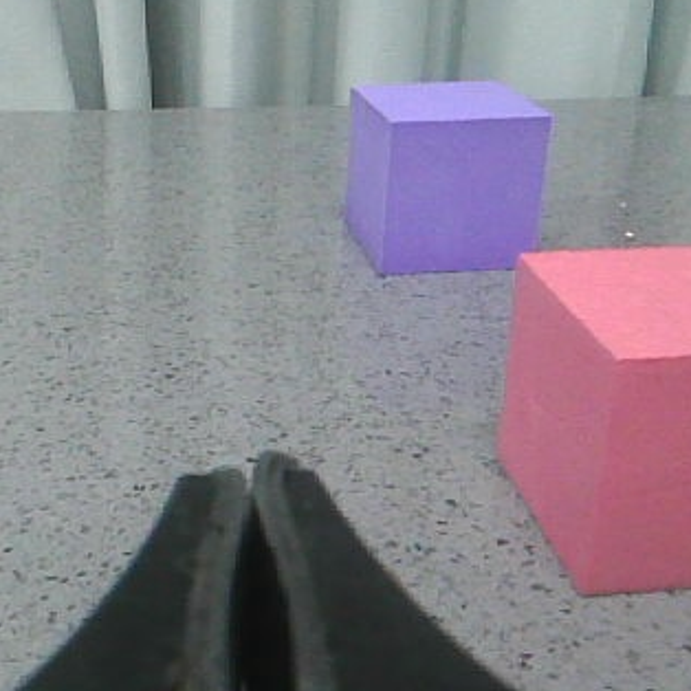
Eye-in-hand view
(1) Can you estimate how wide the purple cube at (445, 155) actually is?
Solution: 78 mm, roughly.
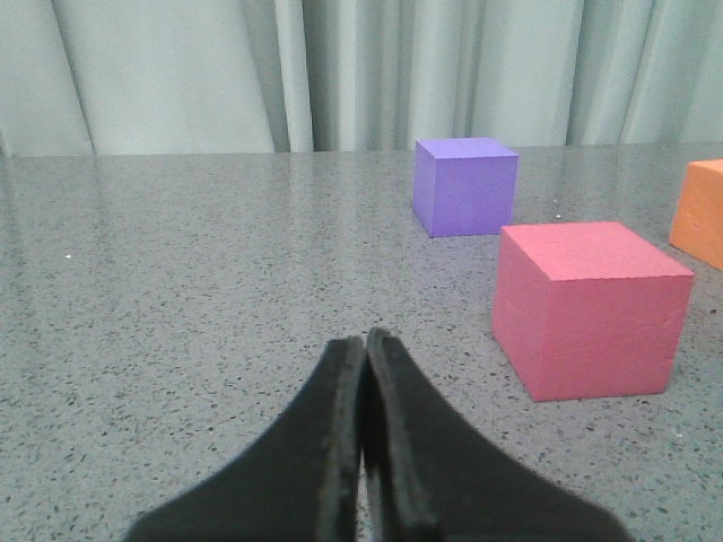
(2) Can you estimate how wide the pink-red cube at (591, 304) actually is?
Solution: 84 mm, roughly.
